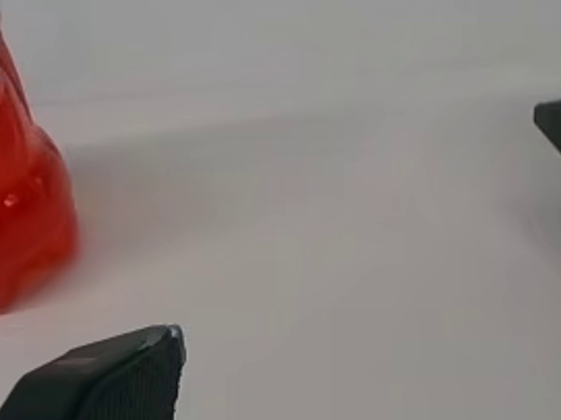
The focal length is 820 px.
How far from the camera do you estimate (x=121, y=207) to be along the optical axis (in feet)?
0.992

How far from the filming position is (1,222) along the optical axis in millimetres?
246

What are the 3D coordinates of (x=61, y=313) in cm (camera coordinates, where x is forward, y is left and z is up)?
(26.6, 6.8, -3.3)

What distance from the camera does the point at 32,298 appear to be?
27.1 centimetres

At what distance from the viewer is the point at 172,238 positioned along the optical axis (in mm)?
289

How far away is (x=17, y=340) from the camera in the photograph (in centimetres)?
25.9

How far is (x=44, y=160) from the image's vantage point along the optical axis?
256mm

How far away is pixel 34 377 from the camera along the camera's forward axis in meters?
0.078

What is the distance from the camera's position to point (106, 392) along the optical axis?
0.257ft

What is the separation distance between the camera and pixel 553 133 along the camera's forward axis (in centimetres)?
23.3

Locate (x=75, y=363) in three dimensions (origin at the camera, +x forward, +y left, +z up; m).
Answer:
(0.083, 0.020, -0.015)
